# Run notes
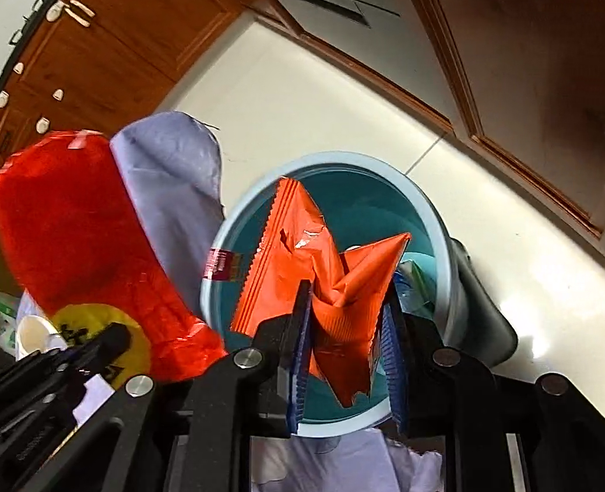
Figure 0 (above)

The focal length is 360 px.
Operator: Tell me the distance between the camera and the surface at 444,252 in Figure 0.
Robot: Approx. 0.218 m.
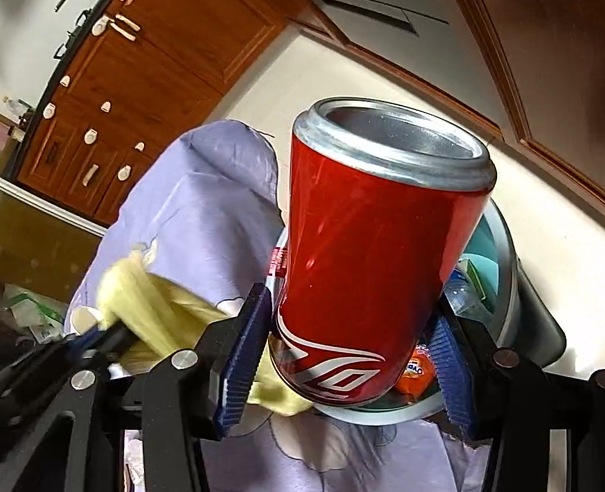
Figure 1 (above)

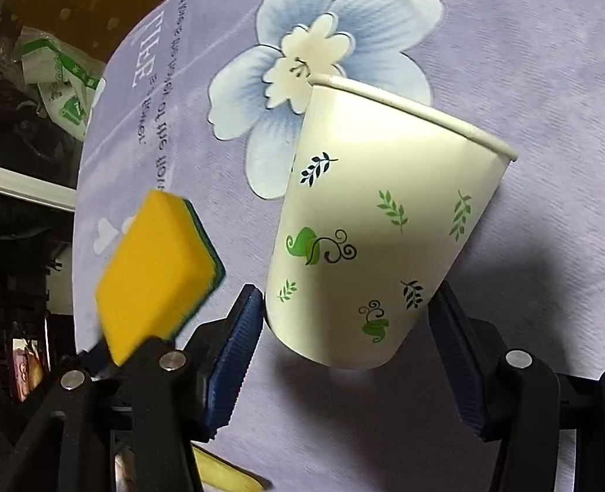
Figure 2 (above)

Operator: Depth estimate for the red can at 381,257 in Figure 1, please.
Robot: Approx. 0.081 m.
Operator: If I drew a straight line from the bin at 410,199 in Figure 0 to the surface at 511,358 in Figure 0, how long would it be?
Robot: Approx. 0.469 m.
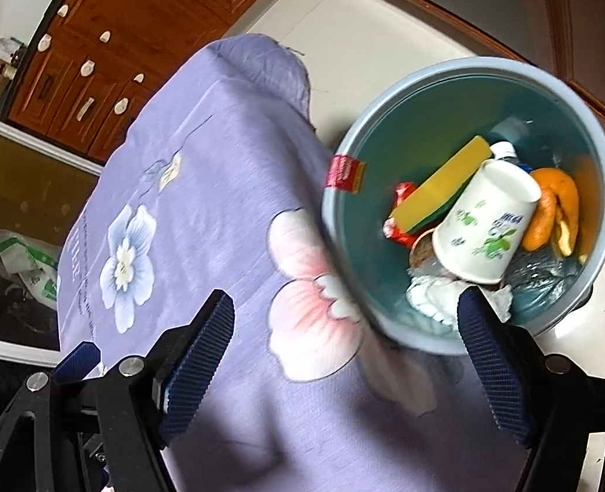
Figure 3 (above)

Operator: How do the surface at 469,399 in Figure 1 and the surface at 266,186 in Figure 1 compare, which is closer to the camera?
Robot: The surface at 469,399 in Figure 1.
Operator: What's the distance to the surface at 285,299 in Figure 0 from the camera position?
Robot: Approx. 0.139 m.
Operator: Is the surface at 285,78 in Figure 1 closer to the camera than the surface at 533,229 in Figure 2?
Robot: Nope.
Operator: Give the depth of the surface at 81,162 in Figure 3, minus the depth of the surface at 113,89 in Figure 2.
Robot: 0.983 m.
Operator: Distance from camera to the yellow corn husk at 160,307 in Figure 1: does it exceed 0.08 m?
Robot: Yep.
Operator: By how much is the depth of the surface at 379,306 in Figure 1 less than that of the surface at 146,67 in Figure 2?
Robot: 0.234 m.
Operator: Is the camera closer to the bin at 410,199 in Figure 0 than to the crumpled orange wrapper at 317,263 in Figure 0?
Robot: Nope.
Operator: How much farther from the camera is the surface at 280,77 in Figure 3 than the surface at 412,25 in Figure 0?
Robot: 0.135 m.
